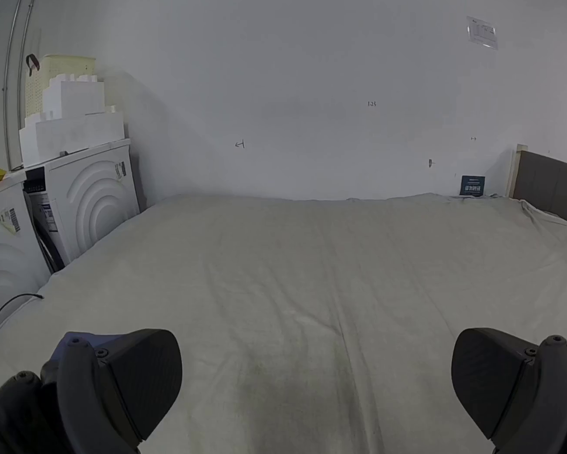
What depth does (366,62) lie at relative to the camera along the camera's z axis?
95.0cm

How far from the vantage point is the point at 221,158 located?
1219 mm

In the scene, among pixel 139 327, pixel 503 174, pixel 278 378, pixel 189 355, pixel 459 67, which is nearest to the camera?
pixel 278 378

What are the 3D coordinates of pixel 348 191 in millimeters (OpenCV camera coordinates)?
(328, -183, 1218)

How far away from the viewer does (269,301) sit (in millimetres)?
528

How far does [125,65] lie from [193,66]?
0.468 meters

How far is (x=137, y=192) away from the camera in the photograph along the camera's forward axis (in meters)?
1.346

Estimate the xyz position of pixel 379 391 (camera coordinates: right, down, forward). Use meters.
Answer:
(0.141, 0.264, 0.315)

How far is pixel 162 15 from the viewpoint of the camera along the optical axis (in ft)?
2.967

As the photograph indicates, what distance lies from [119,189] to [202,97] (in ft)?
2.023

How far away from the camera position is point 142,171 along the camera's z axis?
1291 mm

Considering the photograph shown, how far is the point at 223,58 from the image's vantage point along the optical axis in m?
1.004

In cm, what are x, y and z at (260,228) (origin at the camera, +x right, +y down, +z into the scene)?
(-8.0, 0.7, 86.4)

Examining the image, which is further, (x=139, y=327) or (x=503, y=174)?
(x=503, y=174)

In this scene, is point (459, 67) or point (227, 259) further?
point (459, 67)

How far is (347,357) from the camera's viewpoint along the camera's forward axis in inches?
15.13

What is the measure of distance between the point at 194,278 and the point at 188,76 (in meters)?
1.024

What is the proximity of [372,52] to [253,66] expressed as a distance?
580mm

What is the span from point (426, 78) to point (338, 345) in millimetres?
1245

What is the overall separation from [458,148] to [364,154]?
1.808 ft

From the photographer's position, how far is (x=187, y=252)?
724 mm

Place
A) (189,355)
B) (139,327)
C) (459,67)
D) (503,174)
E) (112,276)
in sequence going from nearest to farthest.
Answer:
(189,355) < (139,327) < (112,276) < (459,67) < (503,174)
